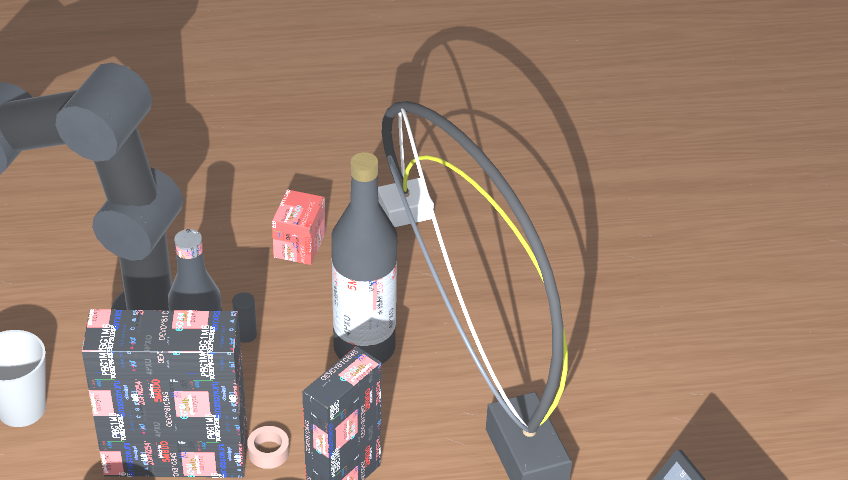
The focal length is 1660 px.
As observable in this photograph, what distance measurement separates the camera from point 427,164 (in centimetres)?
227.7

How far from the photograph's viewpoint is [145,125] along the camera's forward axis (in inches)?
91.36

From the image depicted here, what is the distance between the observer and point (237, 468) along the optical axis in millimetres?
1874

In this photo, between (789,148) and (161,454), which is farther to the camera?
(789,148)

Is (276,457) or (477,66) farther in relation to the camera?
(477,66)

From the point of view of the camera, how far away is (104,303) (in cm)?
207.5

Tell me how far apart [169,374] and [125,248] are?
0.204 m

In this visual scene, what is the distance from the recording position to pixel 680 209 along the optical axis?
7.298 ft

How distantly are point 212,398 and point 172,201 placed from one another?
25.4 centimetres

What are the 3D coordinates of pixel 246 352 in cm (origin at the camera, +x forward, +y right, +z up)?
(202.2, -21.7, -13.7)

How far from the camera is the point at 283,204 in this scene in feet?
6.940

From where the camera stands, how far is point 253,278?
6.931 ft

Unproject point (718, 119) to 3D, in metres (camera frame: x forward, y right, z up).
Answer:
(2.361, 0.419, 0.172)

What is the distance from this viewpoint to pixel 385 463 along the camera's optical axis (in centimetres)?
190.6

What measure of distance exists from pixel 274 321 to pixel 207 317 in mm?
293

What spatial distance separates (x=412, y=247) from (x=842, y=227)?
1.885 feet

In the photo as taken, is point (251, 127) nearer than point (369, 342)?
No

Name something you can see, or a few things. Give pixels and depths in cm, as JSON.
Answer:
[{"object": "bottle", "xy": [364, 268], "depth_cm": 188.9}]
